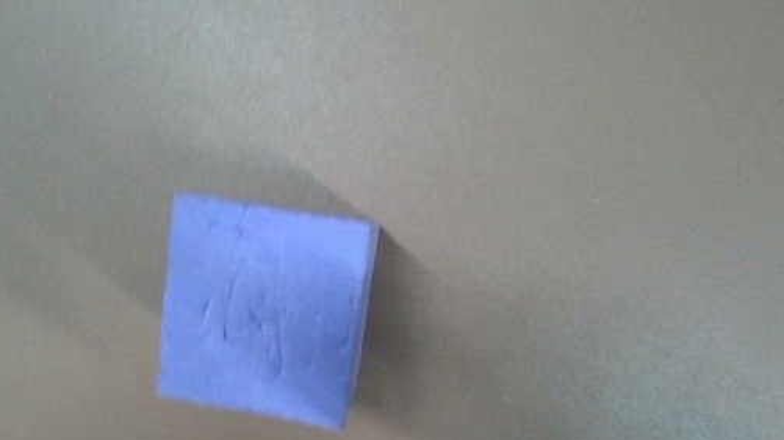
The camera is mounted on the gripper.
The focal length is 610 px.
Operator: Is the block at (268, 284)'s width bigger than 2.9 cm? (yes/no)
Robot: yes
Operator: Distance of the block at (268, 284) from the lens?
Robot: 0.179 m
